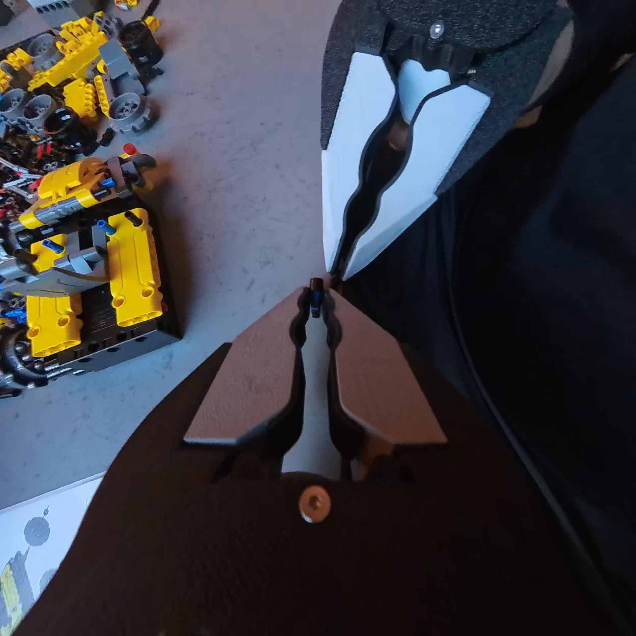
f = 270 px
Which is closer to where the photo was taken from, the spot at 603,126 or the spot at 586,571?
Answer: That's the spot at 603,126.
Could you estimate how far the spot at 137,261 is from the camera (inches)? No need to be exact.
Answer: The depth is 6 inches.
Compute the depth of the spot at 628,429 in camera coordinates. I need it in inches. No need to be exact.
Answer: Estimated at 5 inches.
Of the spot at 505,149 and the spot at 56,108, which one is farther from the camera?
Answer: The spot at 56,108 is more distant.
